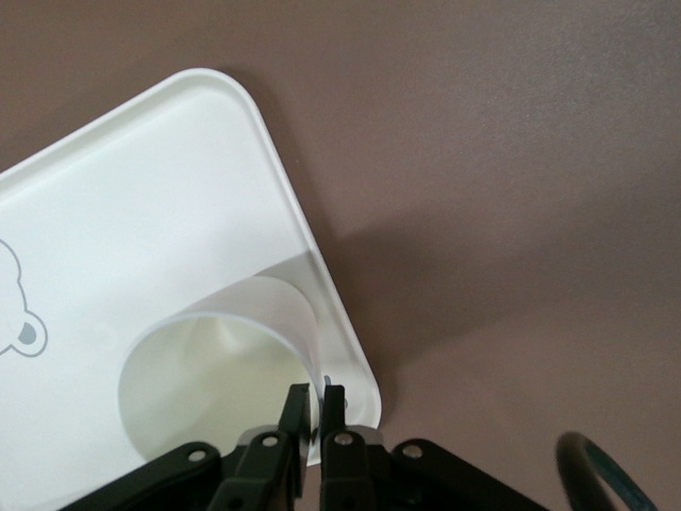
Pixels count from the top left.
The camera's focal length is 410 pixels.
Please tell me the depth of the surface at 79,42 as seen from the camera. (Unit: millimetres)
Approximately 226 mm
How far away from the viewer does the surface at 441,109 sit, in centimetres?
Approximately 20.2 cm
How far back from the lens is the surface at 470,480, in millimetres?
Approximately 97 mm
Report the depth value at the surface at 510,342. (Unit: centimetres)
Approximately 21.6 cm
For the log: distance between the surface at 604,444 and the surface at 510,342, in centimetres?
Approximately 7.6 cm
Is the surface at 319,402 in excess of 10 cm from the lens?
Yes
